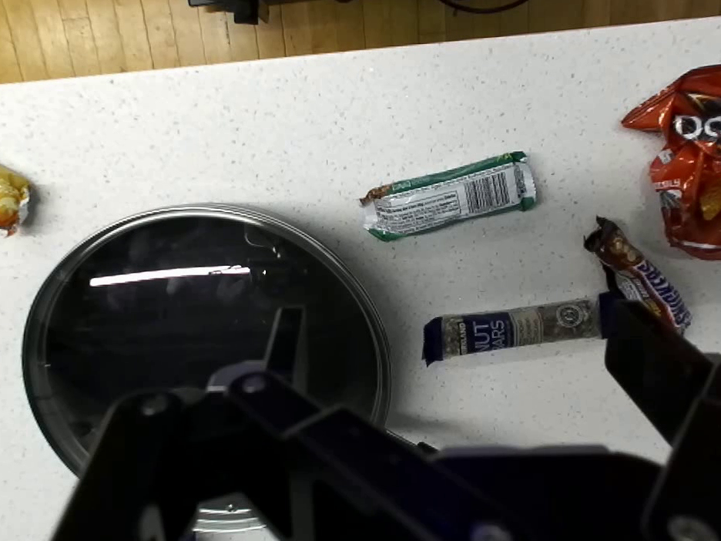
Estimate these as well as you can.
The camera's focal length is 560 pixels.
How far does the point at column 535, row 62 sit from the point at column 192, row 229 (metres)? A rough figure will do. About 0.29 metres apart.
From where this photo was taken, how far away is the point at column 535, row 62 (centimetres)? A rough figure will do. Looks like 42 centimetres.
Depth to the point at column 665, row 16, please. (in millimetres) Depth: 1209 millimetres.
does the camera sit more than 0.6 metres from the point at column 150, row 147 no
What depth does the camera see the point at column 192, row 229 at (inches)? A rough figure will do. The depth is 18 inches.
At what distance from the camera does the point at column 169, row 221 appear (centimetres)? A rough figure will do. Maybe 40 centimetres.
